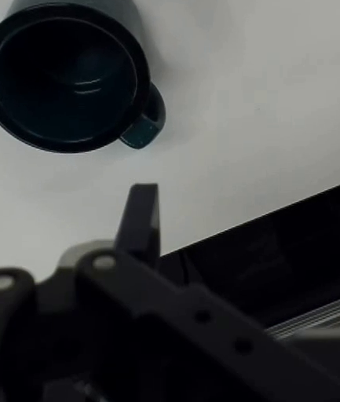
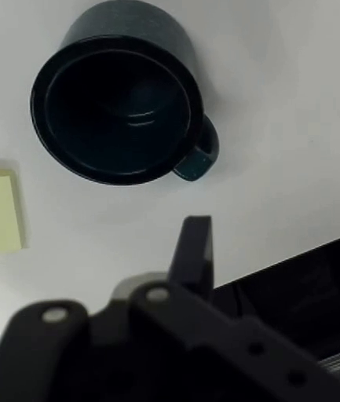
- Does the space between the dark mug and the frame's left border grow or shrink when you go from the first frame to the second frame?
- Grow
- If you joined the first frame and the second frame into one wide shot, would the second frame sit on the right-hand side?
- No
